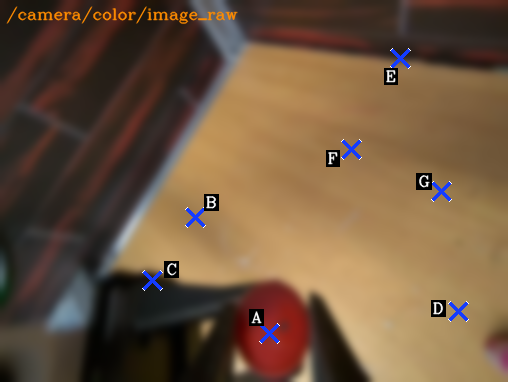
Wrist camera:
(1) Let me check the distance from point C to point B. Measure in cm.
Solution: 36.4 cm.
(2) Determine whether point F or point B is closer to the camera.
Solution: Point F.
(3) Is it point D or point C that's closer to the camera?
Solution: Point C.
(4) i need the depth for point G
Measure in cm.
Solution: 28.7 cm.
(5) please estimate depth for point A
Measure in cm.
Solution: 8.4 cm.
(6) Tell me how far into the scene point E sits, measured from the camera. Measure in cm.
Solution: 37.4 cm.
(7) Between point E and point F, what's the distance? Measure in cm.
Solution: 18.6 cm.
